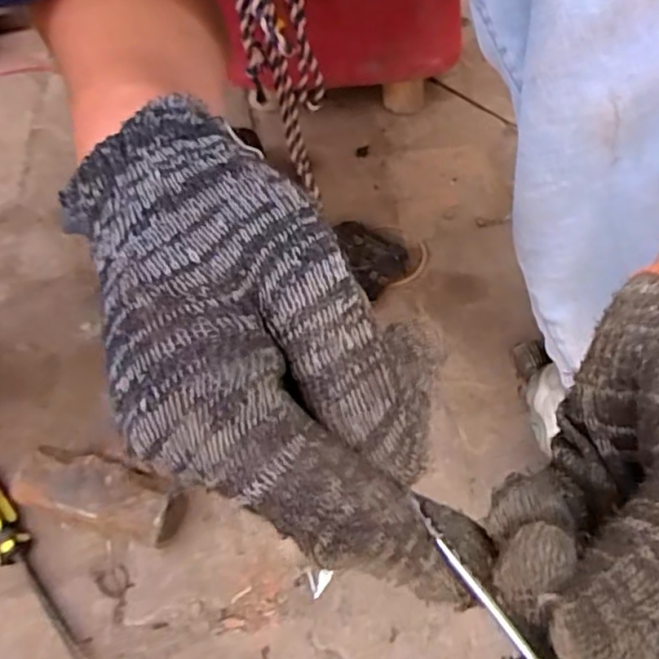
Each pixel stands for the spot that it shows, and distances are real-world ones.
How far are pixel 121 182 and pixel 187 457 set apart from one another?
0.075m

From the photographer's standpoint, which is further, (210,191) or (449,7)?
(449,7)

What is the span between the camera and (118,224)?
0.179 metres

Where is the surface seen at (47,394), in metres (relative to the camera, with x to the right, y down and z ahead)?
(-0.210, 0.041, 0.552)

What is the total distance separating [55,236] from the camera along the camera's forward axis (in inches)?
25.31

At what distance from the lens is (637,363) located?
0.178 meters

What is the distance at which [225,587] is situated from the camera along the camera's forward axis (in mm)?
459

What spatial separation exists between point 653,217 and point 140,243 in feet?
0.737

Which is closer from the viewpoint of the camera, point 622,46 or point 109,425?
point 622,46

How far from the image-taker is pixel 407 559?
0.164 m

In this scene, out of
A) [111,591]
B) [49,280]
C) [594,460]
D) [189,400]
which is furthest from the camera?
[49,280]

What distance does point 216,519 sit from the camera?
18.98 inches

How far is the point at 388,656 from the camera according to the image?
1.402 ft

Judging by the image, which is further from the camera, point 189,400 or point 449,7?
point 449,7

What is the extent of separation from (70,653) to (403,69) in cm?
51.6

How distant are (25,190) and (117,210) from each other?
1.833 ft

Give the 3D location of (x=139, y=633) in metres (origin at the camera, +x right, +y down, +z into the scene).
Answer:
(-0.109, 0.175, 0.455)

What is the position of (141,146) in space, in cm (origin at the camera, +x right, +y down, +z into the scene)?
(-5.2, -5.3, 18.3)

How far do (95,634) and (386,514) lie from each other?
355 mm

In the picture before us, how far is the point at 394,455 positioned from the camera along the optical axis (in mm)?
169

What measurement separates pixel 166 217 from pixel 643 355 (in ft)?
0.447

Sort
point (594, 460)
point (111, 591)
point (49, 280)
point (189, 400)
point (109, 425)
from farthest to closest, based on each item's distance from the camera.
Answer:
1. point (49, 280)
2. point (109, 425)
3. point (111, 591)
4. point (594, 460)
5. point (189, 400)

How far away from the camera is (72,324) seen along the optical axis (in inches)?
23.02
